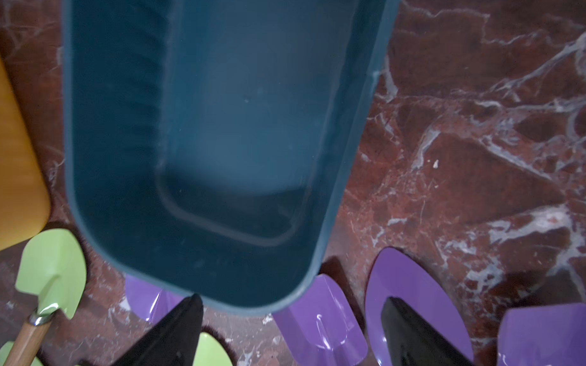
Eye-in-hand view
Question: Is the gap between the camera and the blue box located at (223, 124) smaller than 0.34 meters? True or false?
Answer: True.

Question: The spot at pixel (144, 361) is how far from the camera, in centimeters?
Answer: 6.1 centimeters.

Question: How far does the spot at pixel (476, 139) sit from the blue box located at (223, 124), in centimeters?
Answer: 19.0 centimeters.

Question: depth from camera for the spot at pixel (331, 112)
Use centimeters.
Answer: 16.0 centimeters.

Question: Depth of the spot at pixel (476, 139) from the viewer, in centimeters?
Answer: 15.4 centimeters.

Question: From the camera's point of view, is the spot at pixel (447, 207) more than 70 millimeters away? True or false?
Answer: True.

